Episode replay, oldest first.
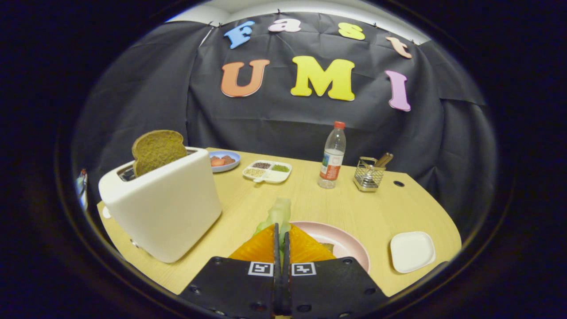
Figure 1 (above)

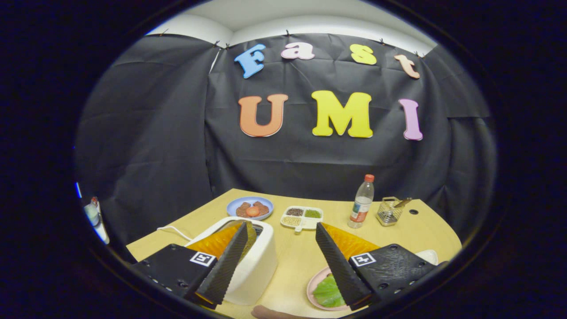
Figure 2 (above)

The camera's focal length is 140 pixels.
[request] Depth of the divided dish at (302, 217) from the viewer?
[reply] 52.4 centimeters or so.
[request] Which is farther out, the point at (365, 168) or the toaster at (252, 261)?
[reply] The point at (365, 168).
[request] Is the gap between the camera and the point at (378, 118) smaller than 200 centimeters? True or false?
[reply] true
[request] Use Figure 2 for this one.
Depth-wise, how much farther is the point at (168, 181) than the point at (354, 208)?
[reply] 14.4 centimeters behind.
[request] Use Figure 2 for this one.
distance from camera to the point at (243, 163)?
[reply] 85.1 centimeters, roughly.
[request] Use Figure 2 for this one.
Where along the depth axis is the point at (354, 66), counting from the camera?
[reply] Its depth is about 64.7 centimeters.
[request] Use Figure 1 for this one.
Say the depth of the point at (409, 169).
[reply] About 69.4 centimeters from the camera.
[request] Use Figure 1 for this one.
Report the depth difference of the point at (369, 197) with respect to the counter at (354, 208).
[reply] About 5.8 centimeters further away.
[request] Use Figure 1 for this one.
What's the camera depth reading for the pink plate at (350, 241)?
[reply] Around 20.4 centimeters.
